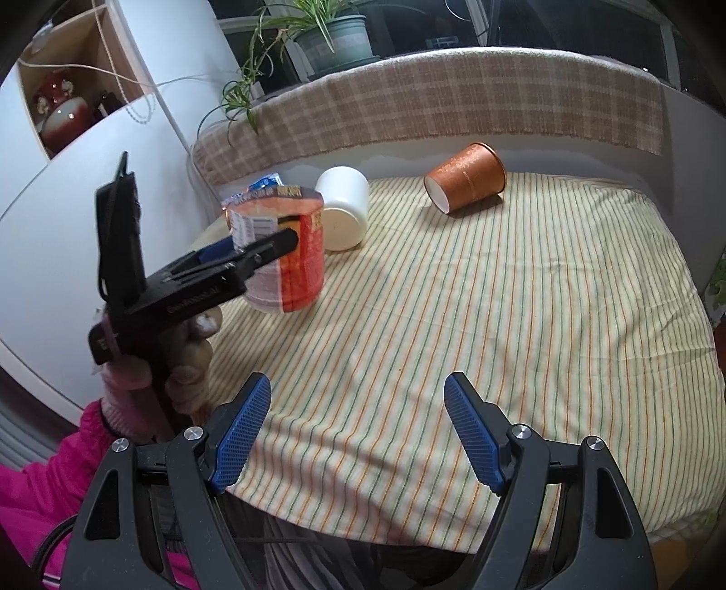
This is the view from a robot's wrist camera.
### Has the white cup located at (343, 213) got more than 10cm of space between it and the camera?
Yes

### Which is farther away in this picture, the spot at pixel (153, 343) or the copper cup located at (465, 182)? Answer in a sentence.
Of the pair the spot at pixel (153, 343) and the copper cup located at (465, 182), the one farther out is the copper cup located at (465, 182).

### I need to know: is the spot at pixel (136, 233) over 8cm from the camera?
Yes

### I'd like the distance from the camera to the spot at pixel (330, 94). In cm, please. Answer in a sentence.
The camera is separated from the spot at pixel (330, 94) by 34.8cm.

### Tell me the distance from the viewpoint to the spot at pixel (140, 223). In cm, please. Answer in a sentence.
The spot at pixel (140, 223) sits 45.5cm from the camera.

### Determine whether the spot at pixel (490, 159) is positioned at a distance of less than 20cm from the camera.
No

